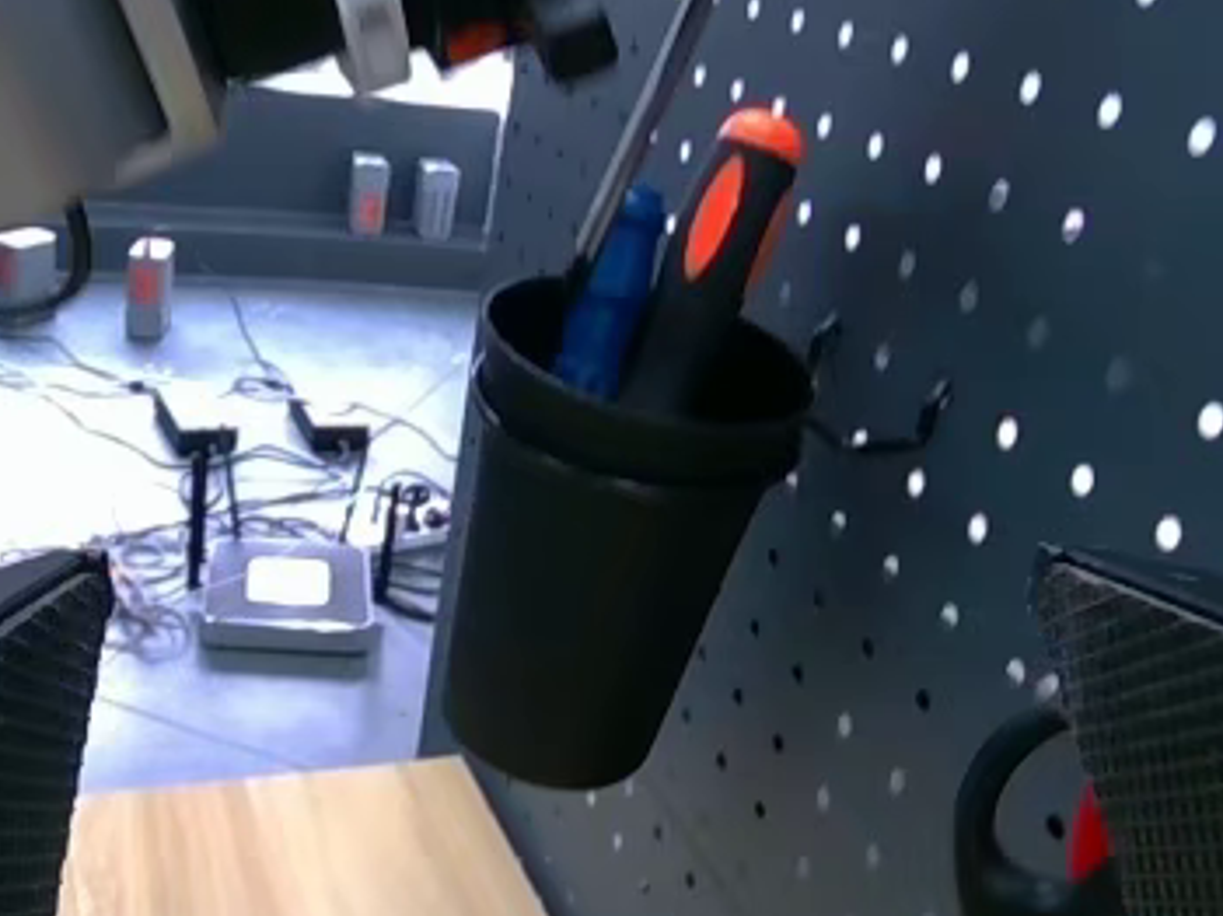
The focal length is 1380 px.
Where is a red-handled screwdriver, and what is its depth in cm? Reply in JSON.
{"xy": [742, 201], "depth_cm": 32.0}
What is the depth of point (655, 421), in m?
0.286
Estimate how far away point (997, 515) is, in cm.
30.0
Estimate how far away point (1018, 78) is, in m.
0.291
